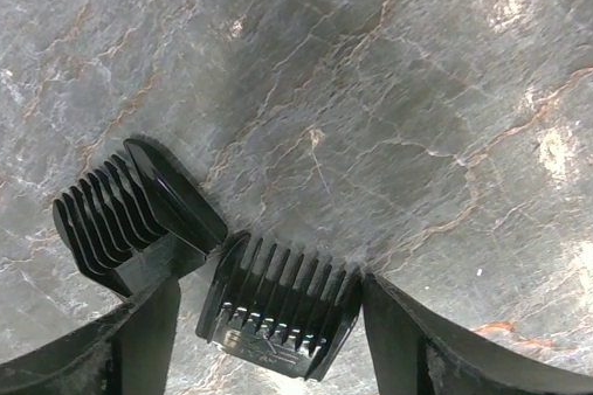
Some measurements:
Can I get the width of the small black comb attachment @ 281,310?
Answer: Just about 0.049 meters.
